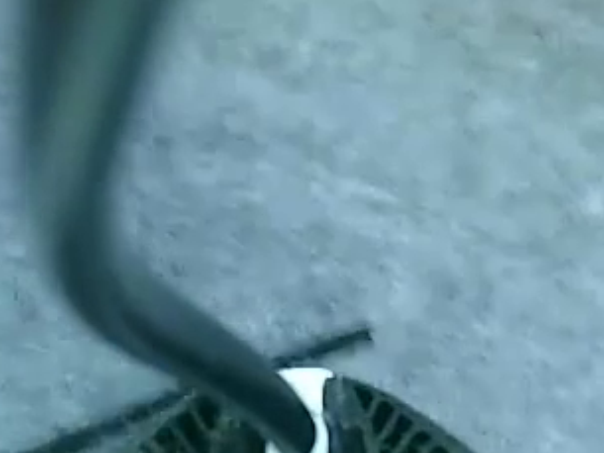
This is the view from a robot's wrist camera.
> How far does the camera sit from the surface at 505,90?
~23.0 cm
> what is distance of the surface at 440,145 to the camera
~22.6 cm
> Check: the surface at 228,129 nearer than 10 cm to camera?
no
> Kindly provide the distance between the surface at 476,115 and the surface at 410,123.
~1.7 cm
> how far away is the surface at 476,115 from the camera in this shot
~22.8 cm
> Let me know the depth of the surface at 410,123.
~22.9 cm
